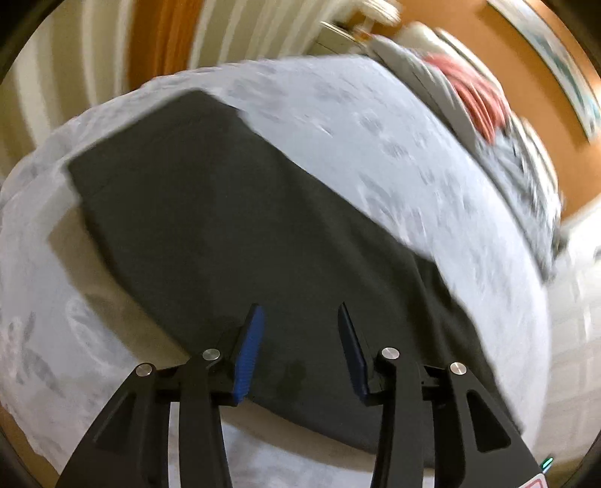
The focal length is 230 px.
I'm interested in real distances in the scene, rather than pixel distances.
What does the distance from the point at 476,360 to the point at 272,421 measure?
23.9 cm

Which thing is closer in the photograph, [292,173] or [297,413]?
[297,413]

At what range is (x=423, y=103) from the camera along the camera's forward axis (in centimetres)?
68.9

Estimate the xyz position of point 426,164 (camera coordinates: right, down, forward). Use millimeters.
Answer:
(242, -171, 386)

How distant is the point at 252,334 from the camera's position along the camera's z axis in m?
0.092

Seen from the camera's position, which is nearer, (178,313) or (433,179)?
(178,313)

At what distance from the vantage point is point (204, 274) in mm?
137

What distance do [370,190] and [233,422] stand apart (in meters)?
0.265

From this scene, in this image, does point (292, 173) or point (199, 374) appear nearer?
point (199, 374)

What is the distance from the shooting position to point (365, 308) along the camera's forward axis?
17.9 cm

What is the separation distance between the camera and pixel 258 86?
0.267 m

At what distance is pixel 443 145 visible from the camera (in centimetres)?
53.4

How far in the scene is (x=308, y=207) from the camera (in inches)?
7.41

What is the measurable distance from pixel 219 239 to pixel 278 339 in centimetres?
7.6

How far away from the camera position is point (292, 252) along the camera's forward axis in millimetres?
171

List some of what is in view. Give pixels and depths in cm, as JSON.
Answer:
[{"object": "dark pants", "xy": [225, 233], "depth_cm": 15.1}]

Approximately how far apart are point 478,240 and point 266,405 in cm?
48.1

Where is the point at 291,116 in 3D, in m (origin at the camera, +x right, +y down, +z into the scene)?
(-0.013, -0.172, 0.261)
